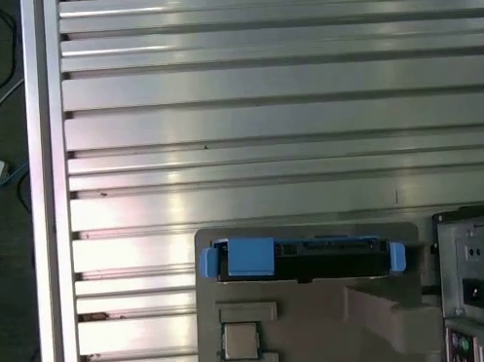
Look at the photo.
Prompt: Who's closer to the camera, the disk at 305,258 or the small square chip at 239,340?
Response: The disk

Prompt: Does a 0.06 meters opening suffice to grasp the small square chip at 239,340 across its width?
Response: Yes

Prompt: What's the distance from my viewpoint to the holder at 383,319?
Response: 26.4 centimeters

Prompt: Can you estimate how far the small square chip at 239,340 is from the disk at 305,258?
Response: 16.3 centimeters

